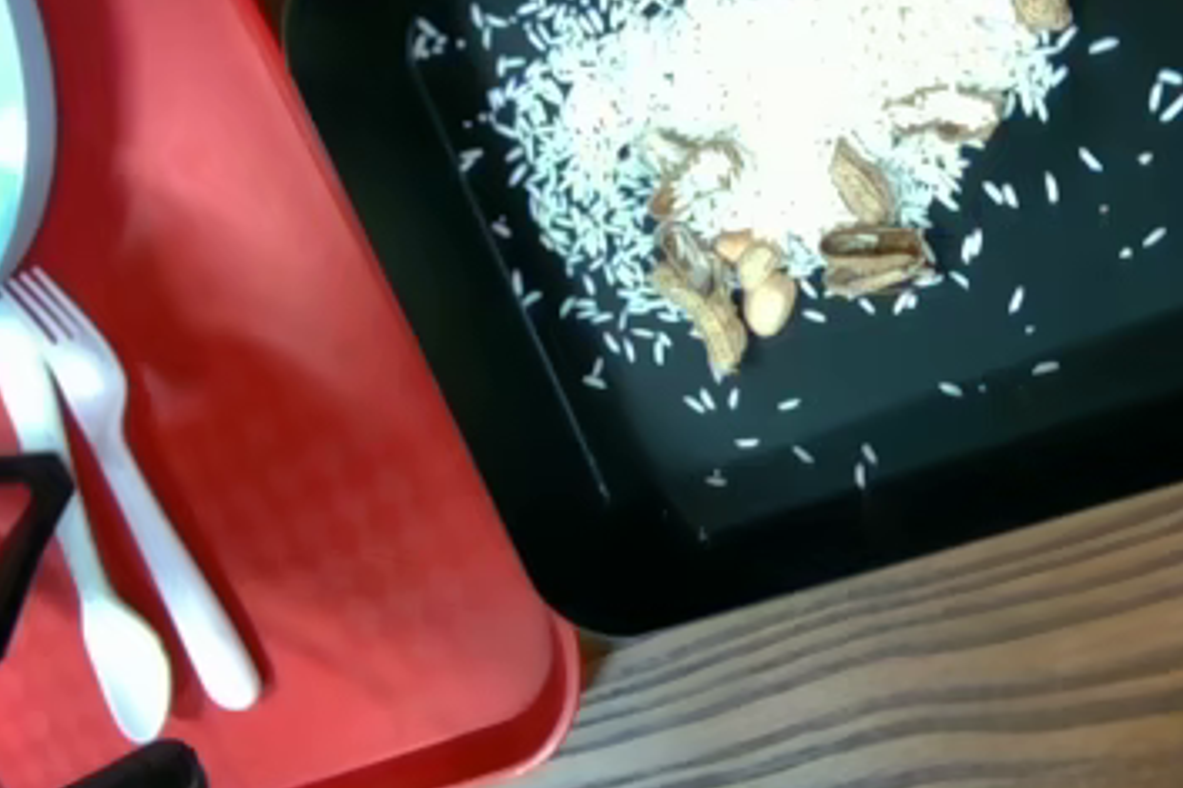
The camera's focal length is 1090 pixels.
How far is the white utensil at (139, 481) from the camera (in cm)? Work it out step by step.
True span ~ 16.0 cm
Edges: (32, 269), (251, 703)
Apparent span = sqrt((251 - 32)**2 + (703 - 269)**2) = 486 px
Depth = focal length * true span / apparent span = 1090 * 16.0 / 486 = 35.9 cm
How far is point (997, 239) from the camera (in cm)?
26.6
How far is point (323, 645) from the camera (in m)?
0.362
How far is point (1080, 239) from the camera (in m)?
0.261
